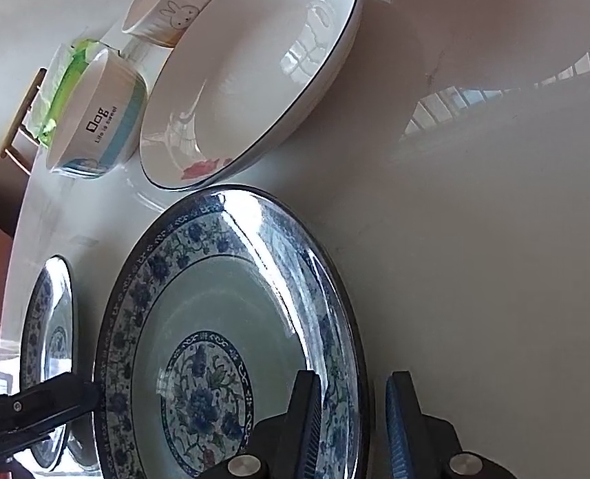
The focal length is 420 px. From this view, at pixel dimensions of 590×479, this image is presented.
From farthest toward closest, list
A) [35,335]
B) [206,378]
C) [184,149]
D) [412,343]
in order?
1. [35,335]
2. [184,149]
3. [206,378]
4. [412,343]

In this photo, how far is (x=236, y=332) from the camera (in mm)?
181

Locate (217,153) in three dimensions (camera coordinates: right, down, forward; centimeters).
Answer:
(-4.4, -4.8, 23.4)

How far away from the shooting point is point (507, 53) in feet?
0.453

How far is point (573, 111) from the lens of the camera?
0.115 m

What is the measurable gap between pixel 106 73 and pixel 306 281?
246 mm

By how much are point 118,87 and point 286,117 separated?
0.647ft

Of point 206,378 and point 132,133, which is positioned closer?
point 206,378

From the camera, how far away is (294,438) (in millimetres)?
86

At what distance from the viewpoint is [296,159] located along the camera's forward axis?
0.196 meters

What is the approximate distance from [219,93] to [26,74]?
5.243ft

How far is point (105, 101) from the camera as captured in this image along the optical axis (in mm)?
284

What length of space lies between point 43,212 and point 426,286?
587mm

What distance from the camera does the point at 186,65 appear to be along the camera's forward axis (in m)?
0.273

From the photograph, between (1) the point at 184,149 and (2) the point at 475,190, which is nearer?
(2) the point at 475,190

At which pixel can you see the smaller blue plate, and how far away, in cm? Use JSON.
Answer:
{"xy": [242, 330], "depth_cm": 17.9}

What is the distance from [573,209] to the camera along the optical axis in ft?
0.356

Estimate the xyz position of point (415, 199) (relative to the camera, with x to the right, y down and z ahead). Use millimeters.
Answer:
(43, -15, 147)
